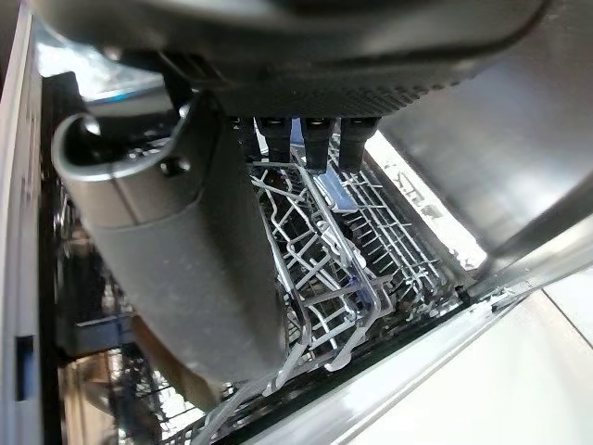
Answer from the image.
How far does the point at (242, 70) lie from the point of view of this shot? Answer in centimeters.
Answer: Its depth is about 5.1 centimeters.
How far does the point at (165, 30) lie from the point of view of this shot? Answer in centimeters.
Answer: The depth is 4.1 centimeters.
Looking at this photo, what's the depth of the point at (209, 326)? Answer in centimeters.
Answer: The depth is 6.4 centimeters.
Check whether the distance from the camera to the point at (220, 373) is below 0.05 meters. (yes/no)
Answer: no
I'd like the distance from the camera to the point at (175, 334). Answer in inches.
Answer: Approximately 2.5 inches.
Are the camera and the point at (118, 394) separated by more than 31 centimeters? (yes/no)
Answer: no
